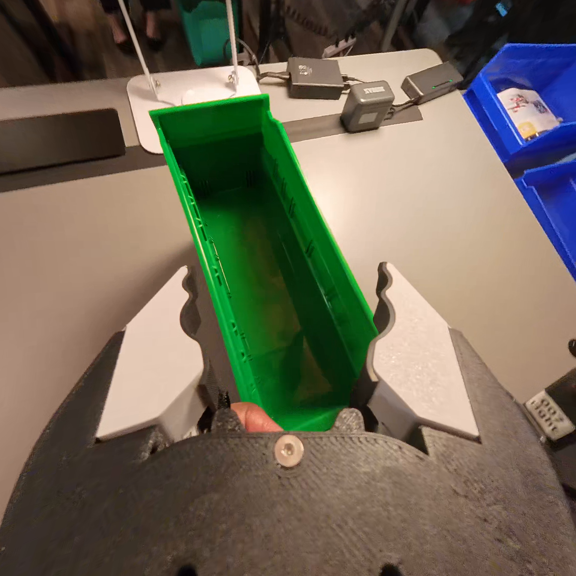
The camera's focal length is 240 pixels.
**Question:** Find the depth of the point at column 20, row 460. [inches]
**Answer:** 11 in.

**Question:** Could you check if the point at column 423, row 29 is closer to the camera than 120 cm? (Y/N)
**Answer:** N.

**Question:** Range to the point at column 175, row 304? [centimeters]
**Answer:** 10 cm.

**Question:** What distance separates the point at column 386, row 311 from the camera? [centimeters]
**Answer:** 10 cm.

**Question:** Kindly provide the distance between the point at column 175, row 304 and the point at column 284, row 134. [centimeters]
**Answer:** 18 cm.

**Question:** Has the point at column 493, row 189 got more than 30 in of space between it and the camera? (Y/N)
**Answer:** N.

